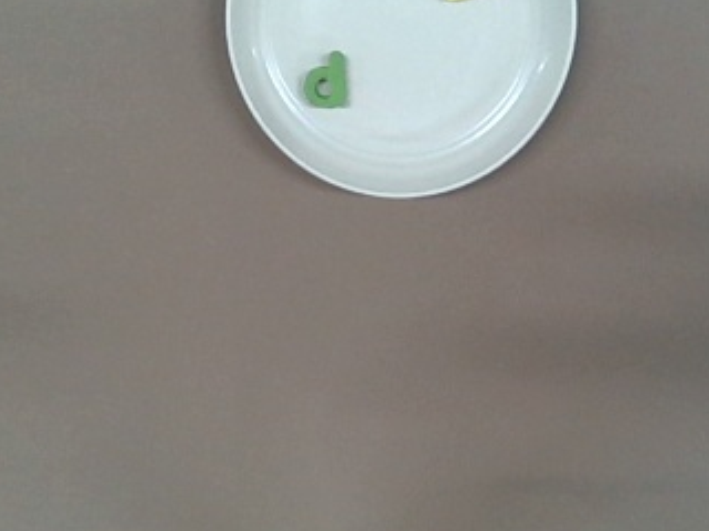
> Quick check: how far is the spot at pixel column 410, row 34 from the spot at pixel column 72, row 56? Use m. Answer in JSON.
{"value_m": 0.20}
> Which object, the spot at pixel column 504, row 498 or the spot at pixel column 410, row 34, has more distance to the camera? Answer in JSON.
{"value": "spot at pixel column 504, row 498"}
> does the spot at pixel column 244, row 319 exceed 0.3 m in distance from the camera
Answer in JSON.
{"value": true}
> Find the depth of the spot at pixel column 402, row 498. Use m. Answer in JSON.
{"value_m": 0.62}
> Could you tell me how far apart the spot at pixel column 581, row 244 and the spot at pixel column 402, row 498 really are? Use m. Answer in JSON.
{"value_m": 0.23}
